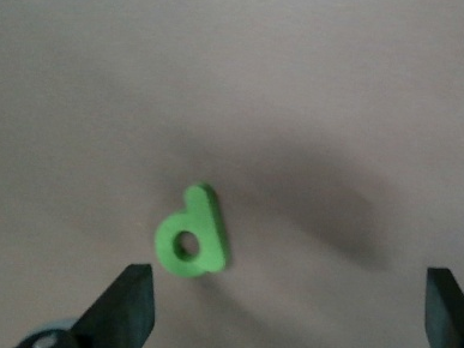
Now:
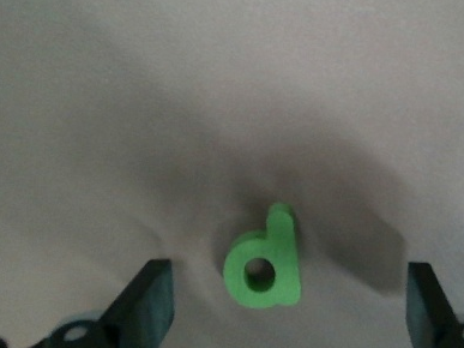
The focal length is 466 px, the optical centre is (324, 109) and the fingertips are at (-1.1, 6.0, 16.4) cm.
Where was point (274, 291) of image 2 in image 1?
[201, 259]
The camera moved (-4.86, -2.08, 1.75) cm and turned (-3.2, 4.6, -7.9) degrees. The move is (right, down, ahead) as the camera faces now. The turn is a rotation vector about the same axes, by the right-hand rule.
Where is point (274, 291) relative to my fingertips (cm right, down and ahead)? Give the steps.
Match in image 1: (201, 259)
Lens distortion: small
Without the rotation = (201, 259) rotated by (3.2, -4.6, 7.9) degrees = (144, 213)
Parallax in x = 144 − 274 = -130 px
Pixels from centre = 144 − 324 = -180 px
Depth = (focal length × move right − pixels from centre × move ahead) ÷ parallax = (466 × (-4.86) − (-180) × 1.75) ÷ (-130) = (-2264.76 − (-315)) ÷ (-130) = -1949.76 ÷ (-130) = 15.0 cm
Right of the camera = (x − centre x) × depth ÷ focal length = (274 − 324) × 15.0 ÷ 466 = -1.6 cm
Down from the camera = (y − centre y) × depth ÷ focal length = (291 − 109) × 15.0 ÷ 466 = 5.9 cm
Offset = (right, down, depth) − fingertips = (-1.6, 5.9, 15.0) − (-1.1, 6.0, 16.4) = (-0.5, -0.1, -1.4) cm
Between the fingers? yes
